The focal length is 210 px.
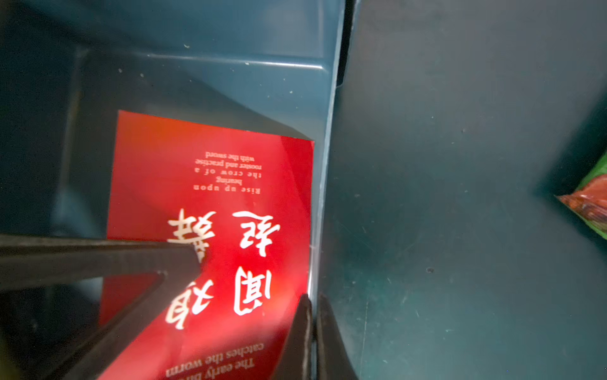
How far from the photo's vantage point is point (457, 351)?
0.136 m

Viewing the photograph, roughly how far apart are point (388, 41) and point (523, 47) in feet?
0.296

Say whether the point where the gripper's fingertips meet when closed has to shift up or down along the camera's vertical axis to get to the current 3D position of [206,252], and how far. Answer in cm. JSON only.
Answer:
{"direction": "up", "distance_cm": 2.3}

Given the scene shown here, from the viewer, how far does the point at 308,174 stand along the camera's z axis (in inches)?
4.97

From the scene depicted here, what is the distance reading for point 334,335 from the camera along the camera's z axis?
2.69 inches

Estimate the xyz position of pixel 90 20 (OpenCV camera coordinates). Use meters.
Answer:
(-0.133, -0.096, 0.130)

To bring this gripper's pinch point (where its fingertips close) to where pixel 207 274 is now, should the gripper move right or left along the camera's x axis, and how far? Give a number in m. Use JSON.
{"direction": "left", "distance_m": 0.046}

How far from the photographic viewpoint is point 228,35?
130 mm

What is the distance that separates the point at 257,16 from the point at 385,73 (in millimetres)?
89

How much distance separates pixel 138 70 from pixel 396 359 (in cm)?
25.6

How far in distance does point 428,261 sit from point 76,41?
279 mm

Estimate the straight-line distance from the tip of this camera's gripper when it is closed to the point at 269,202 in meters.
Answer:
0.051

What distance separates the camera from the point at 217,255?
0.099 metres

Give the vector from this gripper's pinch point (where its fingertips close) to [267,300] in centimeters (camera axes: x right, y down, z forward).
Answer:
(-2.0, 0.1, 0.9)

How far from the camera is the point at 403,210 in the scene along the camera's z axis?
143 millimetres

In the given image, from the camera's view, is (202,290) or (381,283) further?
(381,283)

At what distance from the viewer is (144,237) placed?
0.292 feet

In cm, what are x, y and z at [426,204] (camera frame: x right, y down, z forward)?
(8.0, 1.0, 14.2)

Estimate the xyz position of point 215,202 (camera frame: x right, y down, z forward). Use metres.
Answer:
(-0.043, 0.007, 0.101)

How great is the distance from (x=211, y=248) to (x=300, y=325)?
0.051 meters

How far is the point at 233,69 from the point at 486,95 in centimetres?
17.2

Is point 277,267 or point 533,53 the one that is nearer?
point 277,267

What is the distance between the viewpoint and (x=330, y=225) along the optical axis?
145mm

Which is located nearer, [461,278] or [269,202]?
[269,202]

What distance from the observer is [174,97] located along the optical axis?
0.490 feet
